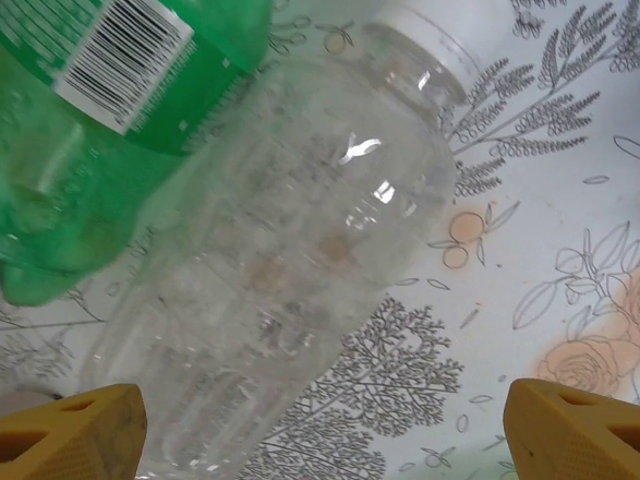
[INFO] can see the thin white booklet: no
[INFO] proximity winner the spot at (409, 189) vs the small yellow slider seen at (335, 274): can't see any small yellow slider
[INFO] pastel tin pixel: not in view
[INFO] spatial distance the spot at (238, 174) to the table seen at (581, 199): 11 centimetres
